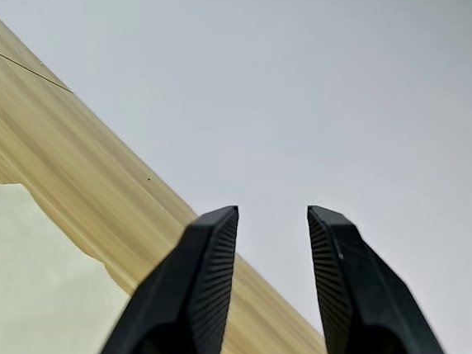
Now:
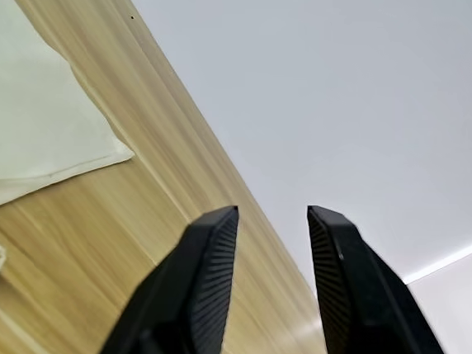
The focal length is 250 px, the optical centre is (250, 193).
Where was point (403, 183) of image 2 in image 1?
[441, 246]
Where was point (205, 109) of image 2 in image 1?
hidden
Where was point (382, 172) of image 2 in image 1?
[413, 241]
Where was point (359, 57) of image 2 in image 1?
[345, 150]
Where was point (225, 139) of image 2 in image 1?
[247, 252]
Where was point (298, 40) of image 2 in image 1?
[287, 153]
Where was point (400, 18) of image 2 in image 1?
[368, 110]
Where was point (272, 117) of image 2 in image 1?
[285, 220]
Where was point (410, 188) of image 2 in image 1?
[450, 249]
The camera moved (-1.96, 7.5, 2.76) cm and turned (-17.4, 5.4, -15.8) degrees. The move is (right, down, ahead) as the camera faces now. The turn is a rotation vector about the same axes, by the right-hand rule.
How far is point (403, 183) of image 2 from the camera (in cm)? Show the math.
Same point in image 1: (441, 246)
Lens distortion: small
Without the rotation = (441, 246) rotated by (17.4, -5.4, 15.8) degrees = (390, 211)
Parallax in y = 211 - 183 = 28 px
Pixels from centre = 211 - 193 = 18 px
Depth = (focal length · move down - pixels from centre · move ahead) / parallax = (250 · 7.5 - 18 · 2.76) / 28 = (1875 - 49.68) / 28 = 1825.32 / 28 = 65.2 cm
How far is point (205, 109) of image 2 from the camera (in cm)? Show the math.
Same point in image 1: hidden, so can't triangulate
Estimated depth ≈ 59.0 cm
